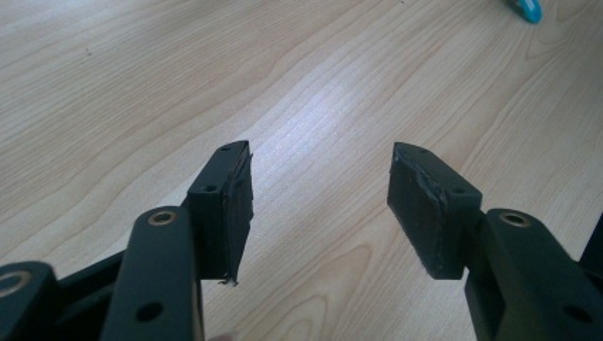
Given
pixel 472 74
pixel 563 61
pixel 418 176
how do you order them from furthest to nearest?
pixel 563 61
pixel 472 74
pixel 418 176

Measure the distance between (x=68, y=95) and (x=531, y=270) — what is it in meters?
0.230

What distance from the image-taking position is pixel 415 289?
0.538 ft

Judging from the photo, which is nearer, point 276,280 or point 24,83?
point 276,280

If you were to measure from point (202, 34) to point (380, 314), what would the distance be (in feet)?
0.690

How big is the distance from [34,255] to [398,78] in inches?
9.44

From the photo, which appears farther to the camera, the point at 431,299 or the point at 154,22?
the point at 154,22

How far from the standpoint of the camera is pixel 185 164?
6.92 inches

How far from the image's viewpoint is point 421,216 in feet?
0.295

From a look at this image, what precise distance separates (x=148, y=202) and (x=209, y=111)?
0.065 meters

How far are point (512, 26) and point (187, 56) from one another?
0.275 metres

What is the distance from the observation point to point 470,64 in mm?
241

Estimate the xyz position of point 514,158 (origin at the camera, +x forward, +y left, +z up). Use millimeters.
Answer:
(209, -146, 8)

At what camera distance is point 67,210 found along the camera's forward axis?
15.7 cm

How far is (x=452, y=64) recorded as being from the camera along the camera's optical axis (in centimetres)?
23.8

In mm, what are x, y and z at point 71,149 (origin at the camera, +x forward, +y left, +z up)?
(170, 127, 11)

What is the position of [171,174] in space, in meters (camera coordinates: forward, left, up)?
(0.172, 0.072, -0.002)

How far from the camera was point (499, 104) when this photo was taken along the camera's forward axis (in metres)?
0.227

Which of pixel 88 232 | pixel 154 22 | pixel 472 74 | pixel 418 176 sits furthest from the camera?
pixel 472 74

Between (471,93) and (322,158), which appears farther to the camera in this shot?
(471,93)

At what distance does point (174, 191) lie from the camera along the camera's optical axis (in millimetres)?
169

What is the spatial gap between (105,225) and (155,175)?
0.035 m

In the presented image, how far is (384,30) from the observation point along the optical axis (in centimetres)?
24.3
